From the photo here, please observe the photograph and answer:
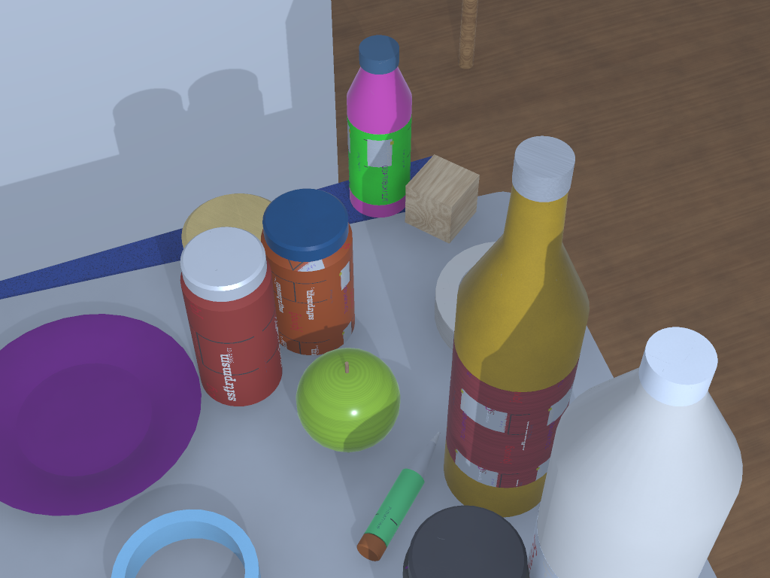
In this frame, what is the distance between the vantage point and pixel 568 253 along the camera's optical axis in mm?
1838

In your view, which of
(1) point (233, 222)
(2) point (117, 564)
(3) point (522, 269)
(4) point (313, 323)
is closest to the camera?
(3) point (522, 269)

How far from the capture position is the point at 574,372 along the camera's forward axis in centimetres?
68.0

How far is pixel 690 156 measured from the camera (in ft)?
6.493

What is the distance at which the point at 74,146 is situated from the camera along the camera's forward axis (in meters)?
1.210

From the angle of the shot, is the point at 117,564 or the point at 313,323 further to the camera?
the point at 313,323

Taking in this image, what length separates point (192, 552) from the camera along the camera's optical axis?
761mm

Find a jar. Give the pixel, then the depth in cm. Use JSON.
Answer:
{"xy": [231, 315], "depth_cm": 74.7}

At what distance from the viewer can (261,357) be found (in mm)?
794

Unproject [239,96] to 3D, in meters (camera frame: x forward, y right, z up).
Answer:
(1.249, -0.159, 0.209)

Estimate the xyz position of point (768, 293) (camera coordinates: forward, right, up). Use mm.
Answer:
(1786, 598, -6)

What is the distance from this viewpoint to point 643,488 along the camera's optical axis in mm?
504

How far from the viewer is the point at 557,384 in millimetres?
667

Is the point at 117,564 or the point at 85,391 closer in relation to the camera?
the point at 117,564

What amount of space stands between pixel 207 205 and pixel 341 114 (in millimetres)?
1160

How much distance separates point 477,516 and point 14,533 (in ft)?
1.091

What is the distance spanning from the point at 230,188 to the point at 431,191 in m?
0.486

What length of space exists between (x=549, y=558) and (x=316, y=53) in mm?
787
